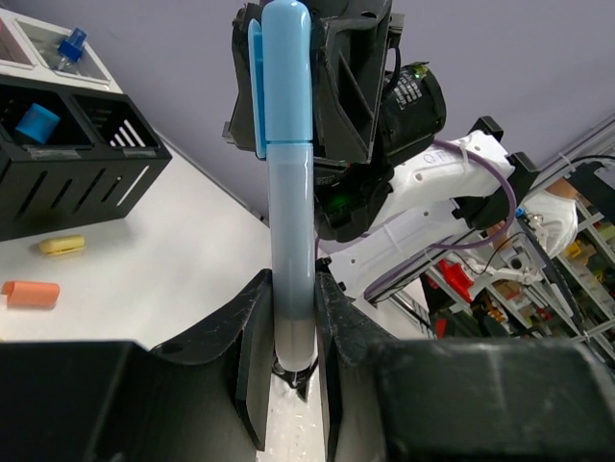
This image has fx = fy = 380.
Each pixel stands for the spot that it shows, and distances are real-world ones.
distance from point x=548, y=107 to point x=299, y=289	78.5 cm.
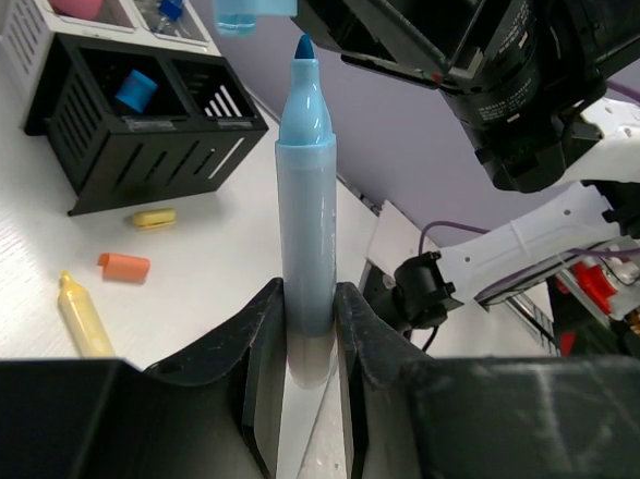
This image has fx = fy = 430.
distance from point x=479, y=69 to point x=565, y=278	147.4 cm.
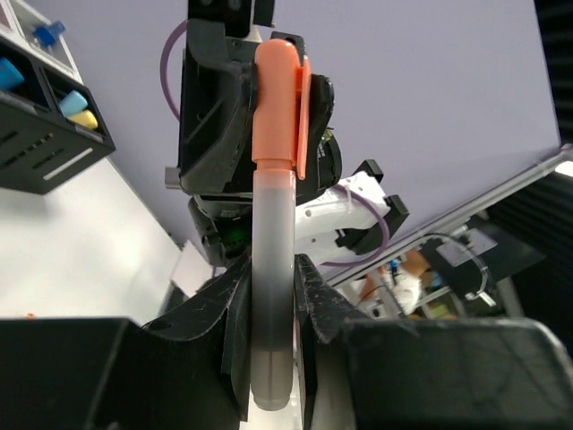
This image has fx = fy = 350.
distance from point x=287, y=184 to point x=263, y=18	17.2 cm.
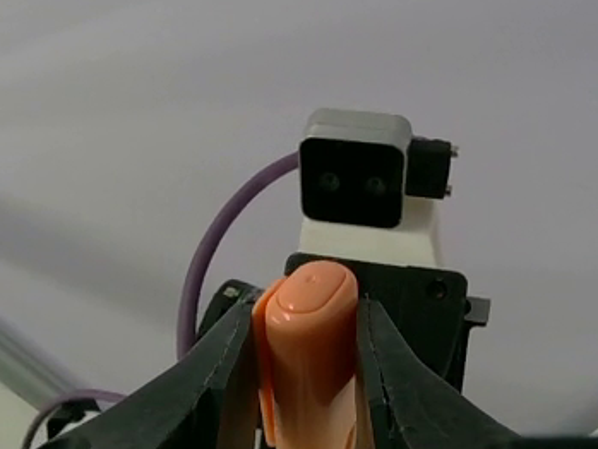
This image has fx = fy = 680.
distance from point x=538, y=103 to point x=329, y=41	19.5 cm.
